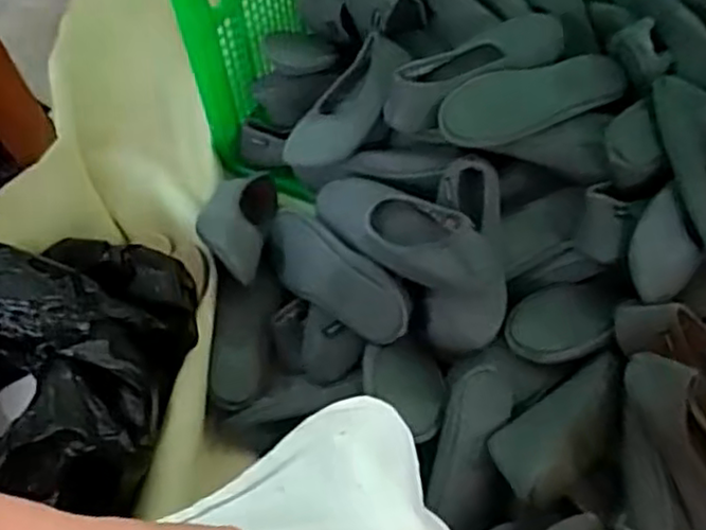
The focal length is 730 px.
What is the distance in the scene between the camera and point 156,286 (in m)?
0.803

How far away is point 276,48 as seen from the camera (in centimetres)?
101.6

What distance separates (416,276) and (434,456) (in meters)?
0.198

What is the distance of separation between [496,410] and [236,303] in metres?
0.342

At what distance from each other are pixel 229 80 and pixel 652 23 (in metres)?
0.538

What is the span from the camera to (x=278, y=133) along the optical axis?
1.049 meters

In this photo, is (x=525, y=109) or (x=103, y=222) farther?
(x=103, y=222)

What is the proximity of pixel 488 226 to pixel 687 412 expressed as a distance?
0.932ft

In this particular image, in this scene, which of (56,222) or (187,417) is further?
(56,222)

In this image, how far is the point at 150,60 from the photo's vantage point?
1.023 metres

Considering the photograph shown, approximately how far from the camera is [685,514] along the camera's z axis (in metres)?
0.762

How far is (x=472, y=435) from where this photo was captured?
0.757m

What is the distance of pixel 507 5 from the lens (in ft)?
3.606

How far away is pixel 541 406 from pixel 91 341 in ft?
1.515

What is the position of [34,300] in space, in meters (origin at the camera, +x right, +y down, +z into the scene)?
(-0.289, 0.032, 0.656)

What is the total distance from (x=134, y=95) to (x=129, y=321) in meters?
0.409

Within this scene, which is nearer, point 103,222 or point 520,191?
point 520,191

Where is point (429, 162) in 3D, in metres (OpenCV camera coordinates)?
(0.098, -0.131, 0.944)

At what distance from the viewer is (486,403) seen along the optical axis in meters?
0.762

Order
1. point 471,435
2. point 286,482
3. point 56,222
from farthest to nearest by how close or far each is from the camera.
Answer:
point 56,222 > point 471,435 > point 286,482

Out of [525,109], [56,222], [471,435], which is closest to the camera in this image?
[471,435]

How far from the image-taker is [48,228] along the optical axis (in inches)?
40.27

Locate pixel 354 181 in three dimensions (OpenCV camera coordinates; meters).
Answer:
(0.001, -0.108, 0.950)
